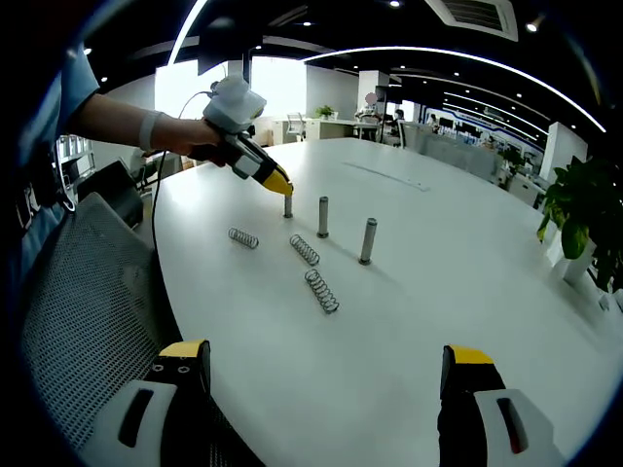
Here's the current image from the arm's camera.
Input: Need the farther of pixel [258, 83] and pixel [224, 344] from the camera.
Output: Pixel [258, 83]
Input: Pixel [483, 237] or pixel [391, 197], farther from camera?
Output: Pixel [391, 197]
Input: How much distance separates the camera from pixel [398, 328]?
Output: 17.8cm
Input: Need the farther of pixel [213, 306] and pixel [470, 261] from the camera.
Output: Pixel [470, 261]
